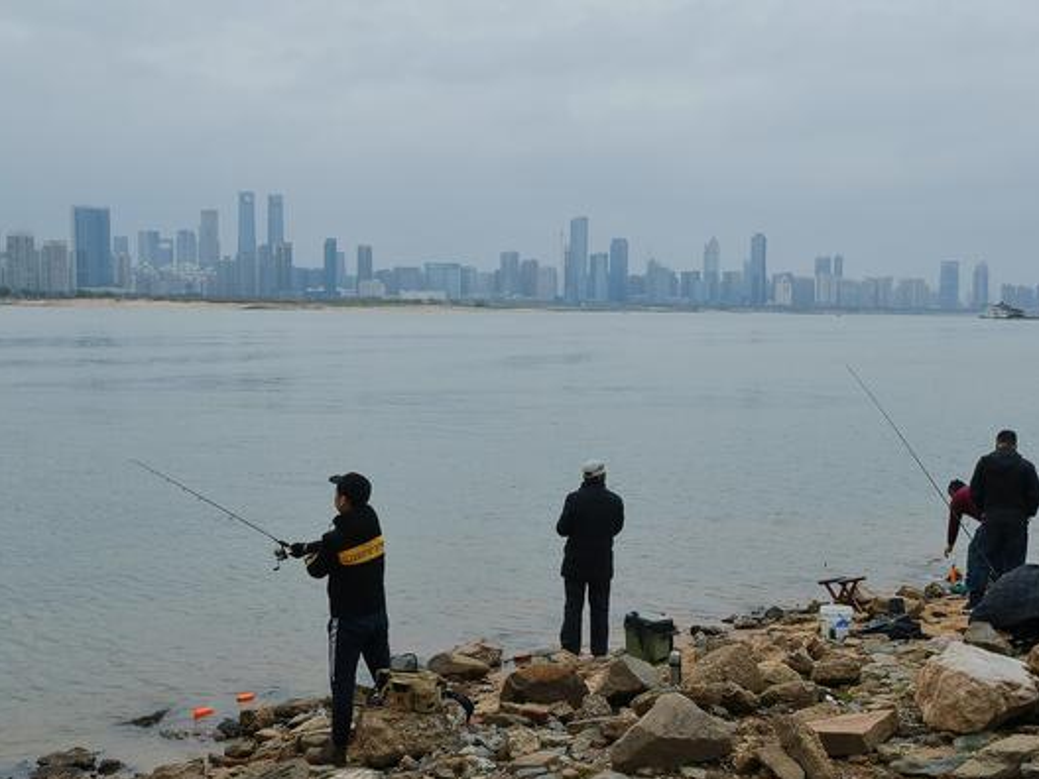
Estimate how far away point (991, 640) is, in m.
9.523
